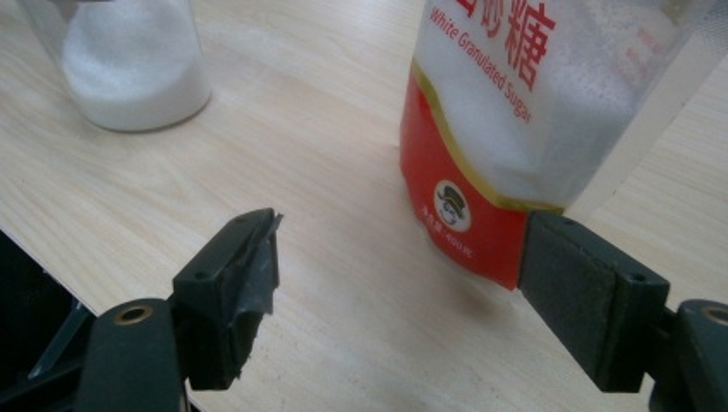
Please report the distance between the lens and point x=490, y=172. Measure in cm. 13.2 cm
Can you measure point x=285, y=74 to point x=507, y=67 (cm)? 19.6 cm
Estimate the distance between the camera and point x=285, y=74. Measure in cm. 27.8 cm
Please tell me whether point x=507, y=67 or point x=328, y=50 is farther from the camera. point x=328, y=50
Between point x=320, y=119 and point x=217, y=59, what's closest to the camera? point x=320, y=119
